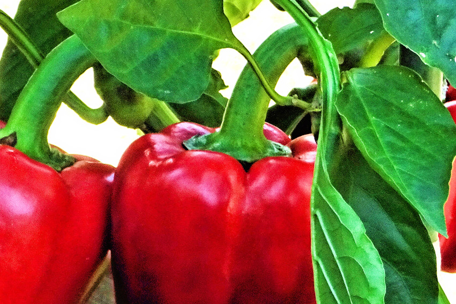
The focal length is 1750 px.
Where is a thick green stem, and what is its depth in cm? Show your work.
Position in the image: (46, 101)
Edges: (24, 153), (73, 36)
Apparent size = √((73 − 24)² + (153 − 36)²) = 127 px
Physical size ≈ 4.7 cm
Distance = focal length × physical size ÷ apparent size = 1750 × 4.7 ÷ 127 = 64.8 cm
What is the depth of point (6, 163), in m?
0.647
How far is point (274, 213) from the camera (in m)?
0.646
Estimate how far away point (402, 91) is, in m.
0.561
